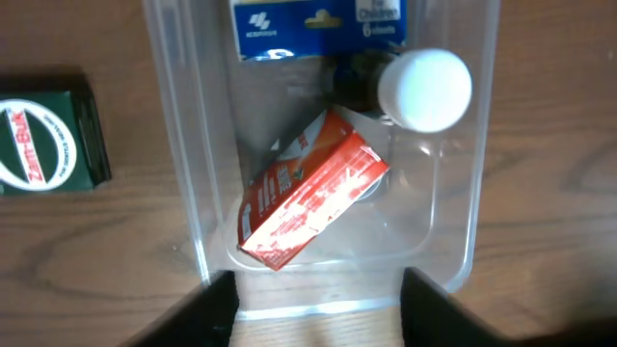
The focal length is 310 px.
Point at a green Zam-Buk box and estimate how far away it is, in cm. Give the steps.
Pixel: (48, 144)
Edge pixels: (50, 91), (55, 191)
Apparent size = √((55 − 50)² + (191 − 91)²) = 100 px
Actual size ≈ 6.2 cm
Distance from the camera = focal length × actual size ÷ apparent size = 310 × 6.2 ÷ 100 = 19.2 cm
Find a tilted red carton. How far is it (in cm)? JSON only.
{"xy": [308, 198], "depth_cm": 15.6}
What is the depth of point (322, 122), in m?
0.188
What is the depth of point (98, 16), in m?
0.193
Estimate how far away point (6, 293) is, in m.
0.240
